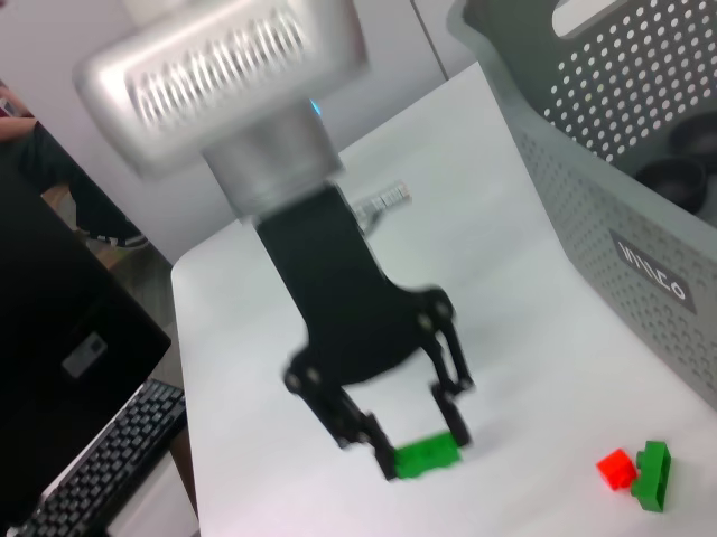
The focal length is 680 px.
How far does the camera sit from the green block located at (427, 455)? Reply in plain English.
The green block located at (427, 455) has a depth from the camera of 37.6 cm.

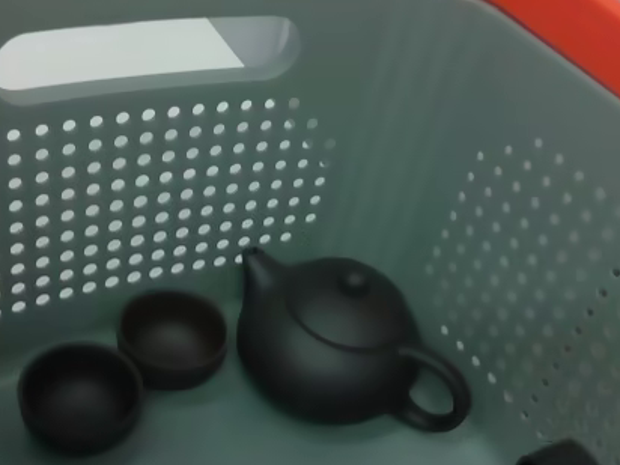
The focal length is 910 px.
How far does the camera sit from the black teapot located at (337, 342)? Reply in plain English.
The black teapot located at (337, 342) has a depth from the camera of 37.4 cm.

